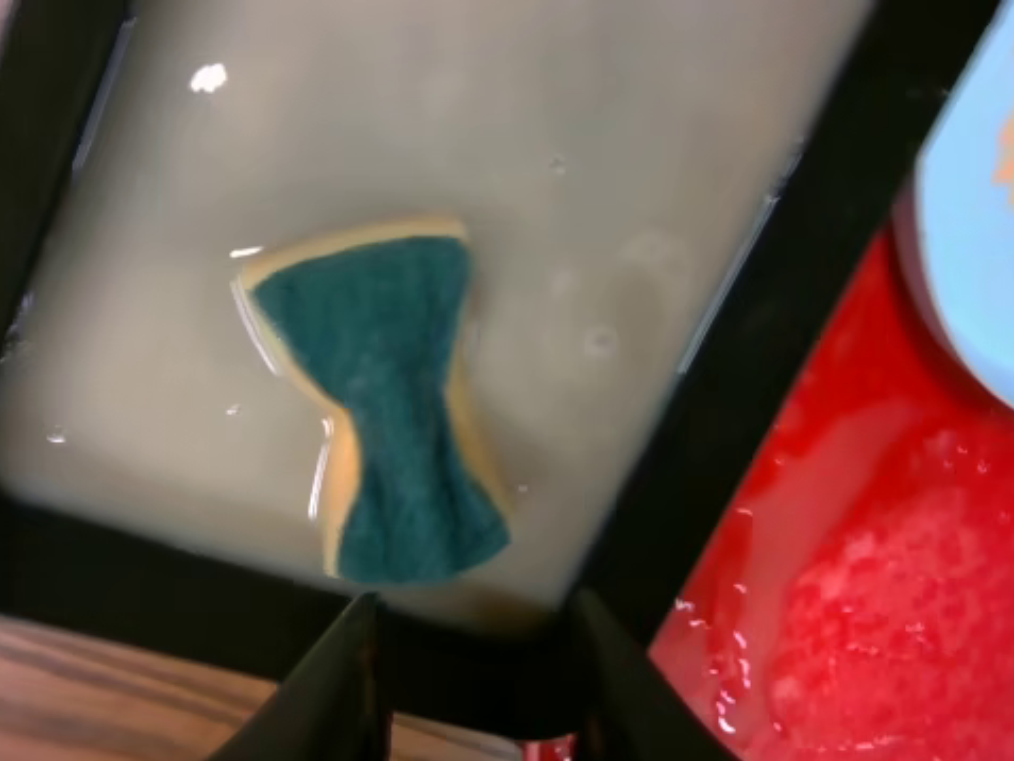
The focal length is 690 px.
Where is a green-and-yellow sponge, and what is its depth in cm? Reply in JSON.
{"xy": [407, 404], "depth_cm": 18.0}
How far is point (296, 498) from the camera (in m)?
0.193
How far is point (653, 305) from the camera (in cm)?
20.4
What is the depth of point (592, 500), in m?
0.215
